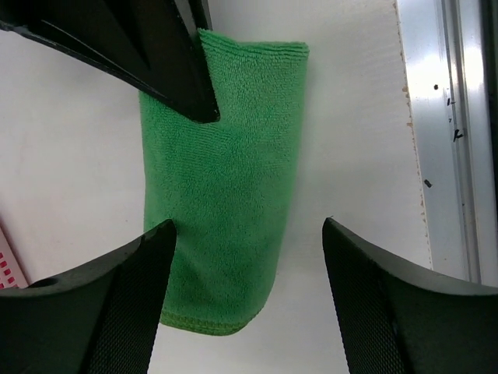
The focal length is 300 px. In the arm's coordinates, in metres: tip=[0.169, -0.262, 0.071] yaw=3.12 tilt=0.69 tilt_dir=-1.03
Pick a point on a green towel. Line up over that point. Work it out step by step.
Green towel: at (220, 177)
Going straight down, the gripper lands at: (249, 220)
Error right in the picture ≈ -0.012 m
Error up in the picture ≈ 0.024 m
Picture right, in the arm's axes = (cos(yaw), sin(yaw)) = (cos(3.12), sin(3.12)) = (-1.000, 0.022)
Picture up, in the arm's axes = (-sin(yaw), cos(yaw)) = (-0.022, -1.000)
Move = error right · picture right + error up · picture up = -0.012 · (-1.000, 0.022) + 0.024 · (-0.022, -1.000) = (0.011, -0.024) m
Goal = tip + move = (0.169, -0.262) + (0.011, -0.024) = (0.180, -0.286) m
Distance to move = √(0.011² + (-0.024)²) = 0.026 m
Already lined up (within 0.02 m)? 0.026 ≥ 0.02, so no
